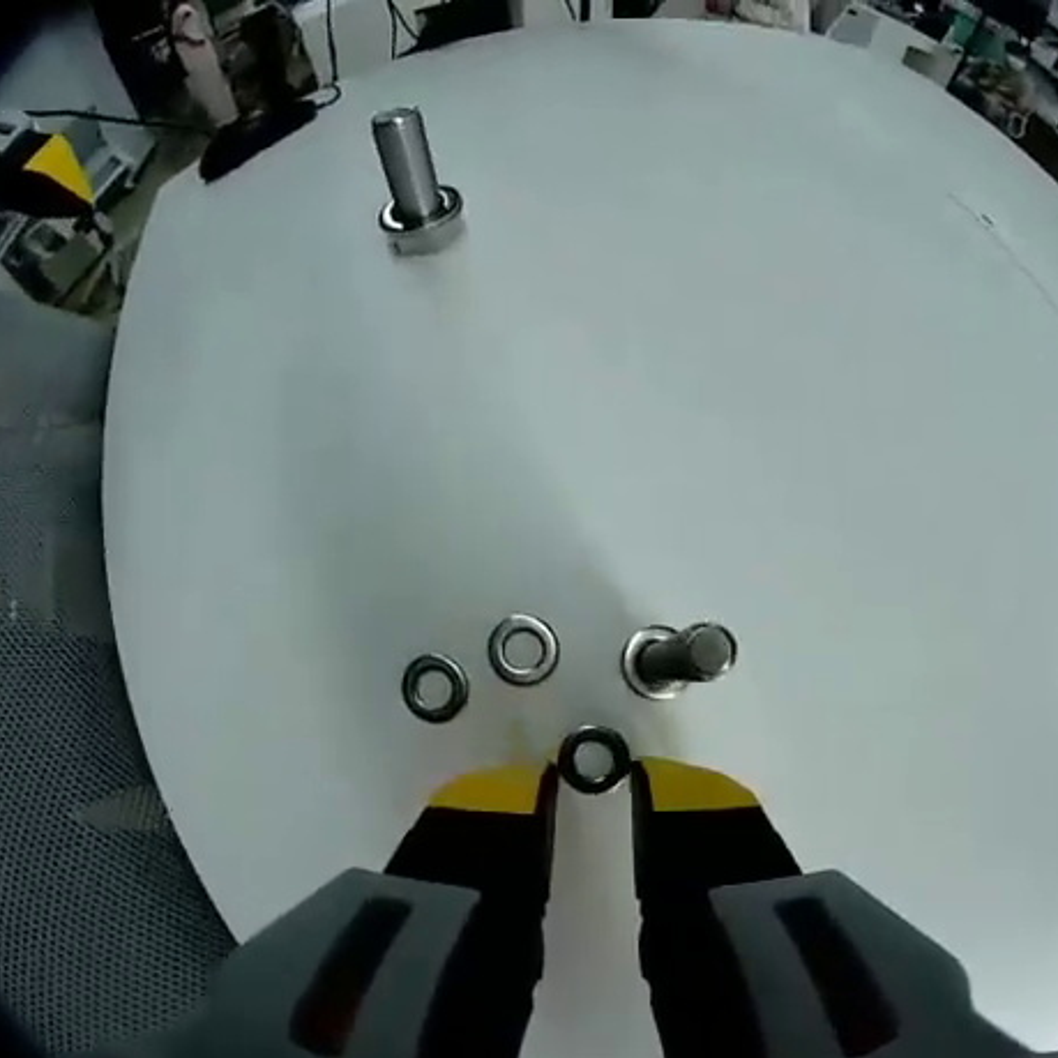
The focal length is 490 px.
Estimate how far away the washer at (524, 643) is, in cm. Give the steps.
Real size ≈ 2.0 cm
Edges: (524, 614), (524, 685)
Size in pixels = 685 - 614 = 71 px
Distance from the camera = focal length × real size / size in pixels = 490 × 2.0 / 71 = 13.8 cm
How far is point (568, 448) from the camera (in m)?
0.150
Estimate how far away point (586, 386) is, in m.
0.157
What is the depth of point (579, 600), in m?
0.138
